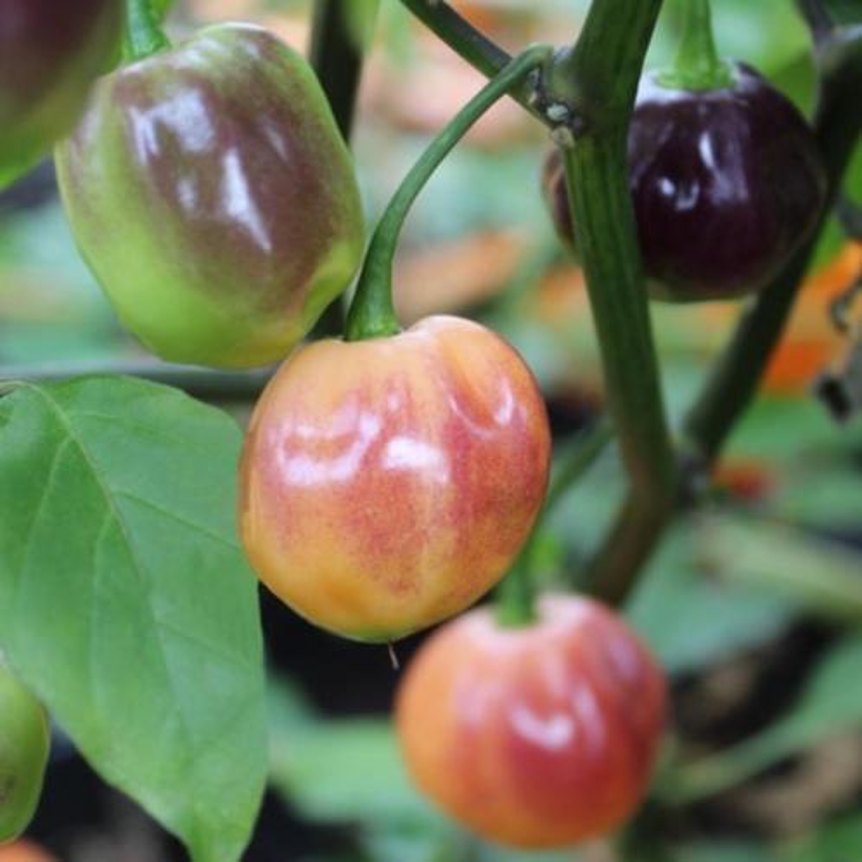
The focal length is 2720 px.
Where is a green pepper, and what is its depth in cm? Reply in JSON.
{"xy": [215, 198], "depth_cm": 21.6}
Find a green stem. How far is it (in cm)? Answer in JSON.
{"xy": [404, 198], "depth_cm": 22.5}
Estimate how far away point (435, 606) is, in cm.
22.3
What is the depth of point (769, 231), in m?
0.271
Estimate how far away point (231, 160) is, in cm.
21.6
